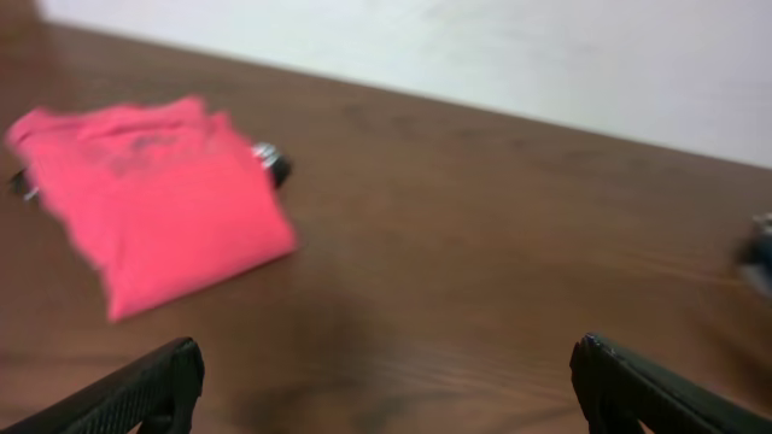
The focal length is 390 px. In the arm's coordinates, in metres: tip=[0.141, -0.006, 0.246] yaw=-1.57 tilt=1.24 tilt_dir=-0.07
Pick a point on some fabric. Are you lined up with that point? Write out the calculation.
Fabric: at (148, 175)
Going straight down, the gripper lands: below the picture
Error right in the picture ≈ -0.191 m
Error up in the picture ≈ 0.243 m
Picture right, in the arm's axes = (cos(yaw), sin(yaw)) = (cos(-1.57), sin(-1.57)) = (0.001, -1.000)
Picture up, in the arm's axes = (-sin(yaw), cos(yaw)) = (1.000, 0.001)
Move = error right * picture right + error up * picture up = -0.191 * (0.001, -1.000) + 0.243 * (1.000, 0.001) = (0.243, 0.191) m
Target = tip + move = (0.141, -0.006) + (0.243, 0.191) = (0.384, 0.185) m
Distance to move = sqrt(0.243^2 + 0.191^2) = 0.309 m
Lined up (within 0.02 m)? 0.309 >= 0.02, so no
